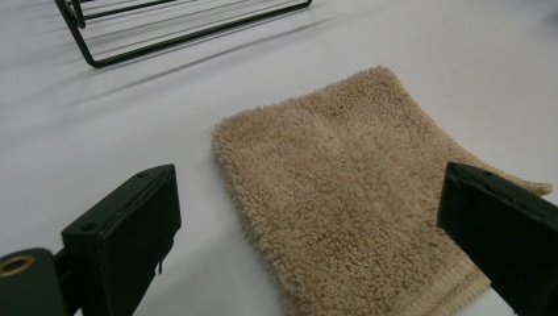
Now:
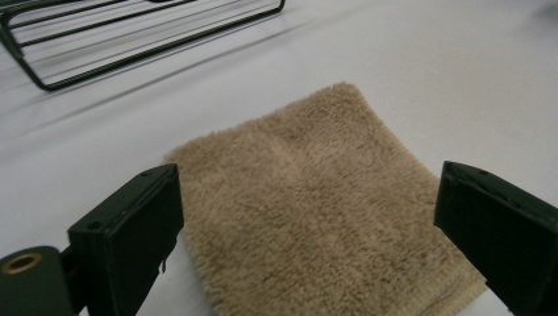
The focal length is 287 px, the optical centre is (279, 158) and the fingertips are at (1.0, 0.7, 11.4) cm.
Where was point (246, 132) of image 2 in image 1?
[290, 107]
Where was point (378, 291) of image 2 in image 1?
[427, 253]
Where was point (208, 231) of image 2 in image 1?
[263, 193]
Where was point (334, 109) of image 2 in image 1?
[371, 90]
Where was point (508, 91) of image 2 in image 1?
[527, 86]
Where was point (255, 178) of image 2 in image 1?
[303, 148]
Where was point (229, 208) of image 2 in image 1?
[280, 175]
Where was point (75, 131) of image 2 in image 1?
[123, 103]
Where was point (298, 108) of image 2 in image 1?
[337, 88]
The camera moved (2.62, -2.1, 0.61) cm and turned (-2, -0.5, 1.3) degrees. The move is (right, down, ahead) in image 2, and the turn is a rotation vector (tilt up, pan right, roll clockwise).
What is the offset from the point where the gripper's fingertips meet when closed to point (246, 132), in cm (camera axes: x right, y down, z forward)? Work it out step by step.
Match in image 1: (290, 107)
Lens distortion: small
With the camera's turn undone = (290, 107) rotated by (2, 0.5, -1.3) degrees = (291, 96)
Parallax in x = 291 - 246 = 45 px
Pixels from centre = 291 - 279 = 12 px
Depth = (focal length × move right - pixels from centre × move ahead) / parallax = (287 × 2.62 - 12 × 0.61) / 45 = (751.94 - 7.32) / 45 = 744.62 / 45 = 16.5 cm
Right of the camera = (x - centre x) × depth / focal length = (246 - 279) × 16.5 / 287 = -1.9 cm
Down from the camera = (y - centre y) × depth / focal length = (132 - 158) × 16.5 / 287 = -1.5 cm
Offset = (right, down, depth) - fingertips = (-1.9, -1.5, 16.5) - (1.0, 0.7, 11.4) = (-2.9, -2.2, 5.1) cm
If I closed now, would that point be between the fingertips? no
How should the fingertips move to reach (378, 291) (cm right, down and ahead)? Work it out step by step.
Match in image 1: (427, 253)
Lens distortion: small
With the camera's turn undone = (427, 253) rotated by (2, 0.5, -1.3) degrees = (431, 239)
Parallax in x = 431 - 378 = 53 px
Pixels from centre = 431 - 279 = 152 px
Depth = (focal length × move right - pixels from centre × move ahead) / parallax = (287 × 2.62 - 152 × 0.61) / 53 = (751.94 - 92.72) / 53 = 659.22 / 53 = 12.4 cm
Right of the camera = (x - centre x) × depth / focal length = (378 - 279) × 12.4 / 287 = 4.3 cm
Down from the camera = (y - centre y) × depth / focal length = (291 - 158) × 12.4 / 287 = 5.7 cm
Offset = (right, down, depth) - fingertips = (4.3, 5.7, 12.4) - (1.0, 0.7, 11.4) = (3.3, 5.0, 1.0) cm
If I closed now, would that point be between the fingertips? no
